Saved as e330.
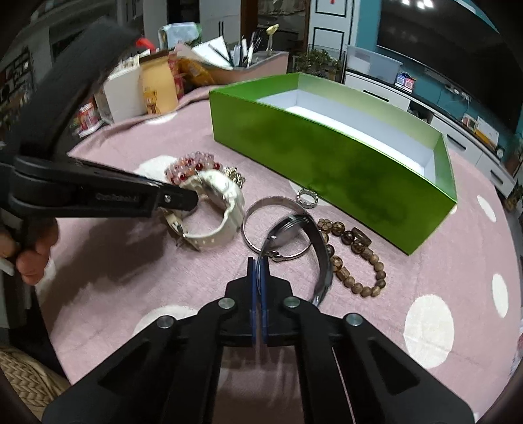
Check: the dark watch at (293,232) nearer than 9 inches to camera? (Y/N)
Y
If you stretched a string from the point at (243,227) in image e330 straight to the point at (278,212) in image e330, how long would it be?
I get 1.4 inches.
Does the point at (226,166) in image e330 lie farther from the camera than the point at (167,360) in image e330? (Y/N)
Y
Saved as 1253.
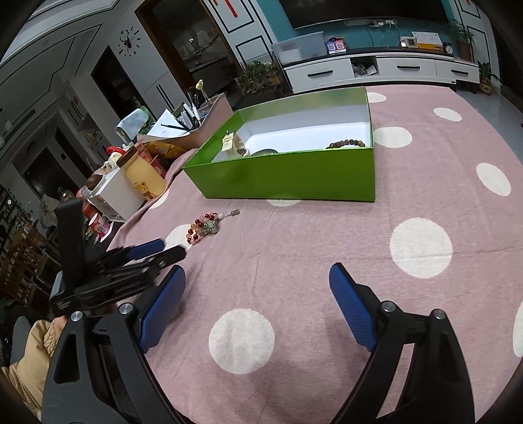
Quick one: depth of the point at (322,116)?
Depth: 13.4 inches.
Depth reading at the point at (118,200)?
I'd estimate 16.6 inches.
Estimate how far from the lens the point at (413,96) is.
12.3 inches from the camera.
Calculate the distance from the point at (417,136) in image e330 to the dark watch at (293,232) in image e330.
They're about 10.5 inches apart.
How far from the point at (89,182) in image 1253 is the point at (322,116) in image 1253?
Roughly 22.5 inches.
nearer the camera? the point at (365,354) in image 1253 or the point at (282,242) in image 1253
The point at (365,354) in image 1253 is closer to the camera.
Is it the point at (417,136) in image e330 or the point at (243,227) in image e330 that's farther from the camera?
The point at (417,136) in image e330 is further.
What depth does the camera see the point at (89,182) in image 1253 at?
It's roughly 14.9 inches from the lens.
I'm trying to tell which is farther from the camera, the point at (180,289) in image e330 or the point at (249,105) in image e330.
I'd go with the point at (249,105) in image e330.
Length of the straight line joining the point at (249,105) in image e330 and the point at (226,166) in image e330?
Just about 2.9 inches.
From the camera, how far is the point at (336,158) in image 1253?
7.1 inches or so.
